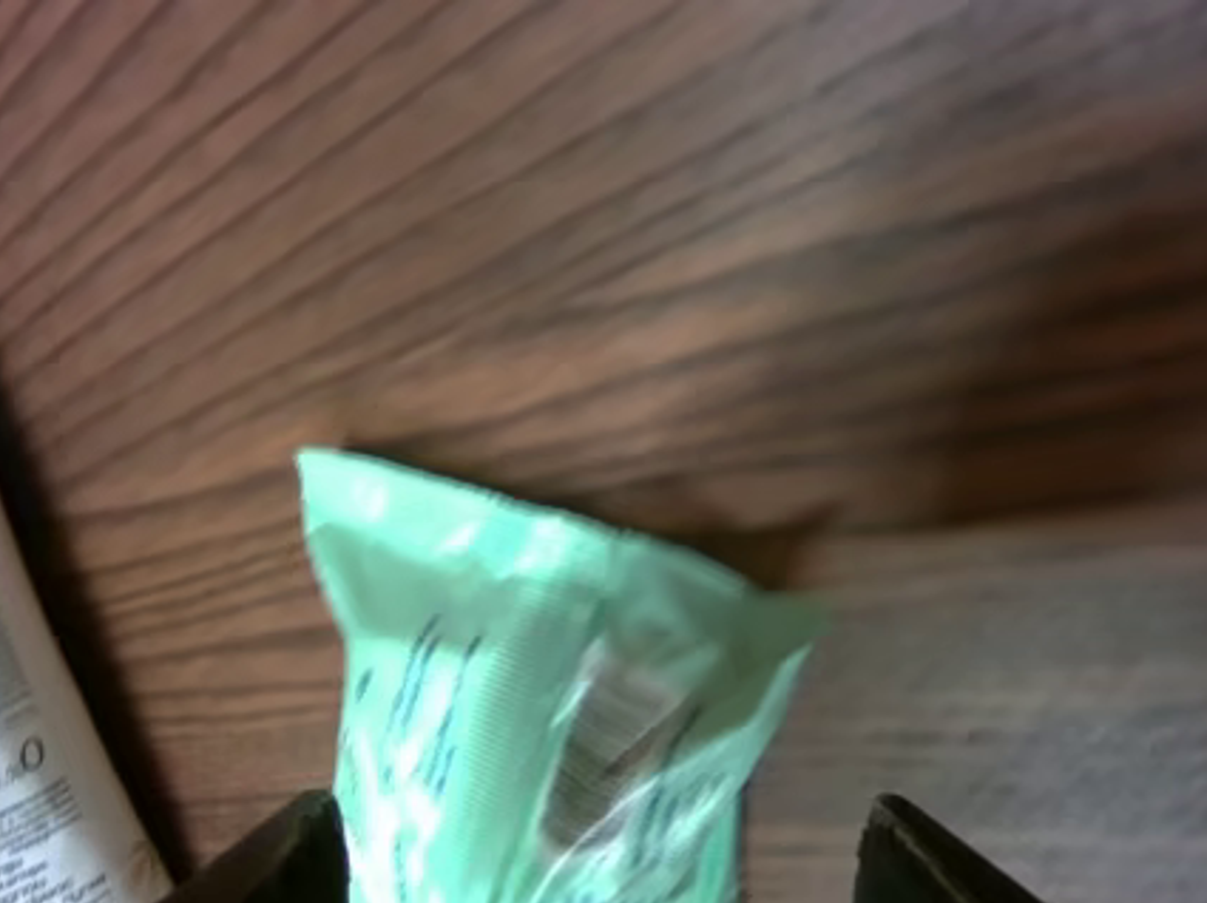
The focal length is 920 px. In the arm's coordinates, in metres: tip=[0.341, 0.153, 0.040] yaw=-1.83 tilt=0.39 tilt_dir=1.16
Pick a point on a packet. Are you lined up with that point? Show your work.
Packet: pixel (577, 665)
Going straight down, the gripper lands at: (685, 693)
Gap right in the image ~ -0.015 m
Gap up in the image ~ 0.002 m
Image right, in the arm's axes = (cos(yaw), sin(yaw)) = (cos(-1.83), sin(-1.83)) = (-0.256, -0.967)
Image up, in the arm's axes = (-sin(yaw), cos(yaw)) = (0.967, -0.256)
Move = gap right * image right + gap up * image up = -0.015 * (-0.256, -0.967) + 0.002 * (0.967, -0.256) = (0.006, 0.014) m
New position = tip + move = (0.341, 0.153) + (0.006, 0.014) = (0.347, 0.167) m
Length of the move = sqrt(0.006**2 + 0.014**2) = 0.015 m
Lined up (within 0.02 m)? 0.015 < 0.02, so yes
